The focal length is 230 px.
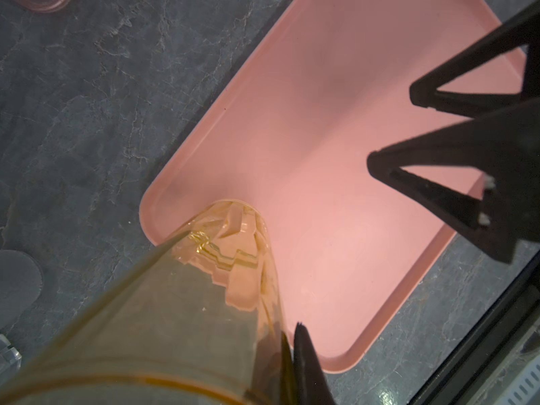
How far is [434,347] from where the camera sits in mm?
255

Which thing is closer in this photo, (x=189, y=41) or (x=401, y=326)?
(x=189, y=41)

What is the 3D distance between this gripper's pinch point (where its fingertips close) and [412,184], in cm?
9.9

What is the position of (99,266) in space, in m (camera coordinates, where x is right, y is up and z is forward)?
(-0.161, -0.058, 0.230)

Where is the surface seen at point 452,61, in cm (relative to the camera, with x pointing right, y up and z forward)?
(11.3, 8.2, 13.2)

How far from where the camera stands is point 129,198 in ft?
0.746

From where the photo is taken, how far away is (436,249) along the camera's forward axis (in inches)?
9.25

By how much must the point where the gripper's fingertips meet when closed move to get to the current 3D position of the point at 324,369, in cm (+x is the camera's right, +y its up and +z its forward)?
(5.3, -11.8, 14.6)

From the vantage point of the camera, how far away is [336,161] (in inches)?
9.09

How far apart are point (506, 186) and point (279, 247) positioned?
18.3 cm

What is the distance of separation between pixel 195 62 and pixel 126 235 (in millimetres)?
167

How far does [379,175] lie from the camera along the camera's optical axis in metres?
0.133

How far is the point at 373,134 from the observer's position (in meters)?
0.231

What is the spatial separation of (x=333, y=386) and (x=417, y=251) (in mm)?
173

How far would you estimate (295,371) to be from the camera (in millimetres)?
70

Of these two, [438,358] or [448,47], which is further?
[438,358]

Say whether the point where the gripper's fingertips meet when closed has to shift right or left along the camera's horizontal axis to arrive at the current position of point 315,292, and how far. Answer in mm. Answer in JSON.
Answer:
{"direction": "right", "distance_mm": 42}

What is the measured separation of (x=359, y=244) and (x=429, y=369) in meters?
0.176

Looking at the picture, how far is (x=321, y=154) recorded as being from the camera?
0.230 metres

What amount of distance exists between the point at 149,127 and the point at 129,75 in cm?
4.5

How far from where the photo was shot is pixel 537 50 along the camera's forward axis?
106 mm

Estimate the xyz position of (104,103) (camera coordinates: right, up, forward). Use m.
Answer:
(-0.149, 0.084, 0.220)

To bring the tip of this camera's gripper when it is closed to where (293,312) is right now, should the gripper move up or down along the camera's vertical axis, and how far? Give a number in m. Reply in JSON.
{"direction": "down", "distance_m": 0.057}

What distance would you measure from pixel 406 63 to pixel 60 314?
413 millimetres
